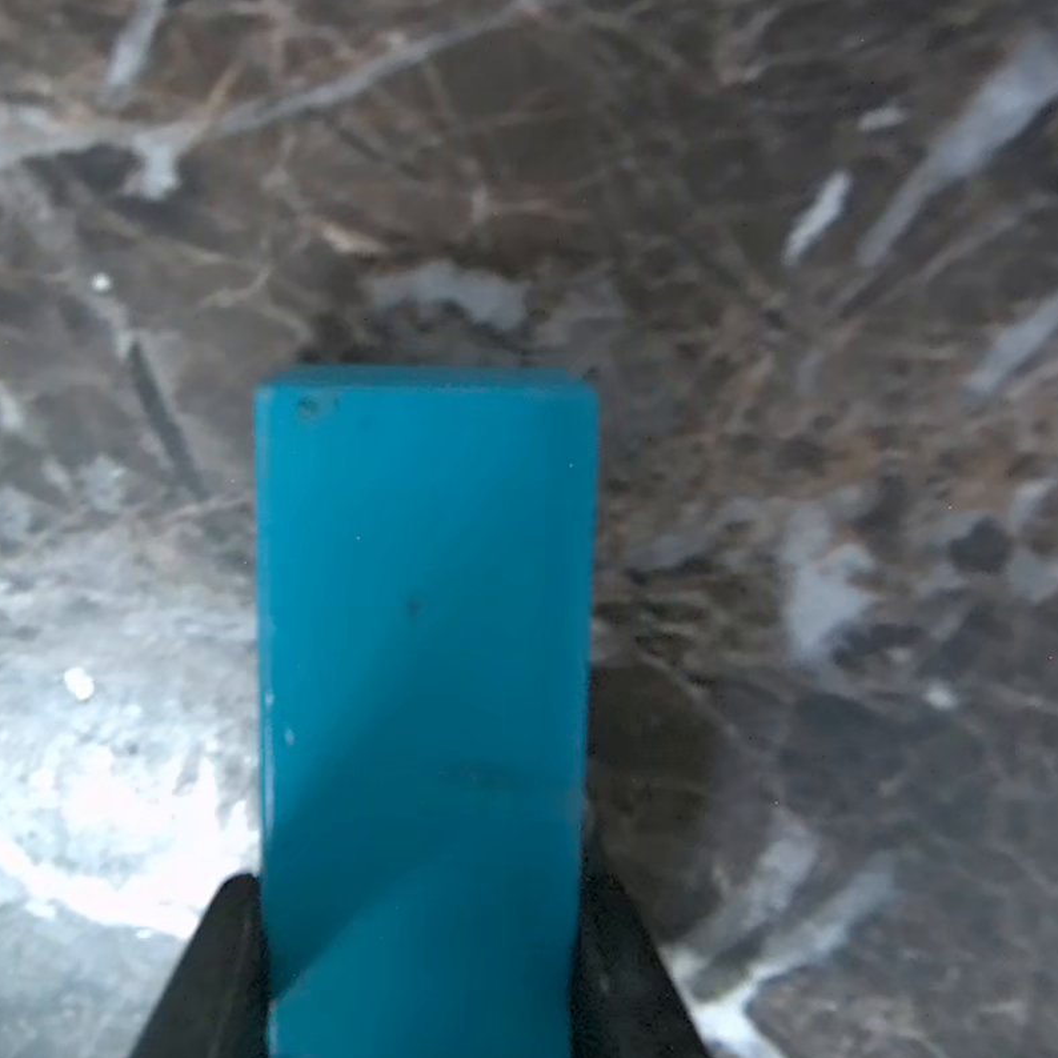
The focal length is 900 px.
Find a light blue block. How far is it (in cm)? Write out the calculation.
Position in the image: (421, 473)
Opposite edges: (263, 773), (584, 773)
Size in pixels = 584 - 263 = 321 px
True size ~ 2.8 cm
Distance = focal length * true size / size in pixels = 900 * 2.8 / 321 = 7.9 cm
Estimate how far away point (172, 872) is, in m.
0.104
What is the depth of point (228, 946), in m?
0.081
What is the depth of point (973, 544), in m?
0.089
